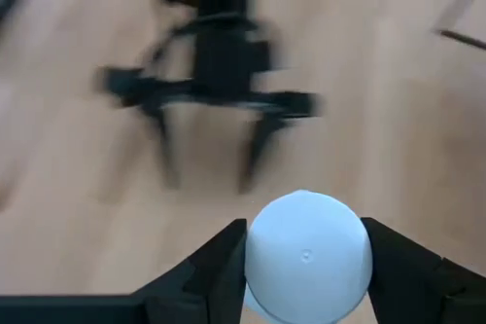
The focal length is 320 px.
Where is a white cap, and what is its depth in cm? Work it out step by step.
Position in the image: (309, 254)
Edges: (252, 224), (360, 301)
Span in pixels = √((360 - 252)² + (301 - 224)²) = 133 px
Real span ≈ 3.7 cm
Distance from the camera = focal length · real span / span in pixels = 320 · 3.7 / 133 = 8.9 cm
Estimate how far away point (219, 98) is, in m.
0.26
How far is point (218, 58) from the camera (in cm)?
24.5
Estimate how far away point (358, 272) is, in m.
0.09
